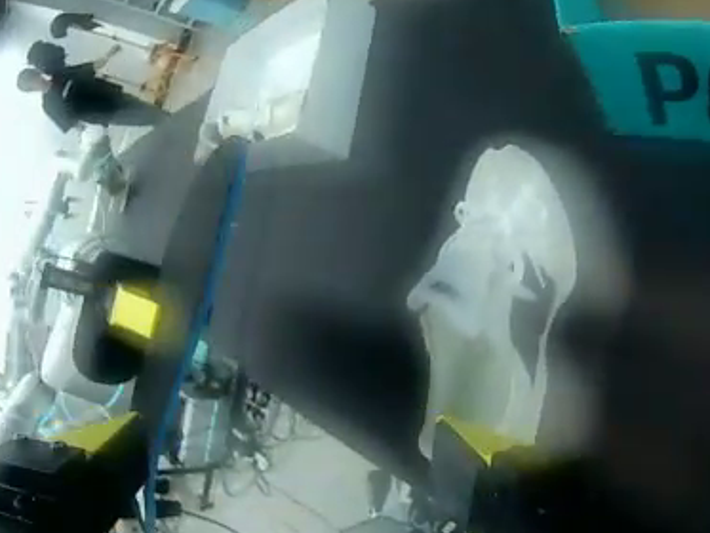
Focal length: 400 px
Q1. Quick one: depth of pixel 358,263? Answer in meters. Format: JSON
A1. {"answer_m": 0.537}

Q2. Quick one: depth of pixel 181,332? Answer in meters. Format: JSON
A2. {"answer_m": 0.177}

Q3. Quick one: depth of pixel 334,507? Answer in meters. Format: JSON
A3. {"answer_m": 1.439}

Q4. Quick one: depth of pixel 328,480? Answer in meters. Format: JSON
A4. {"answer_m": 1.497}

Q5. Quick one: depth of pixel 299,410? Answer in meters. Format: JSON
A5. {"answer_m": 0.570}

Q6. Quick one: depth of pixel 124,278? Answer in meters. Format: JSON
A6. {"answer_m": 0.273}

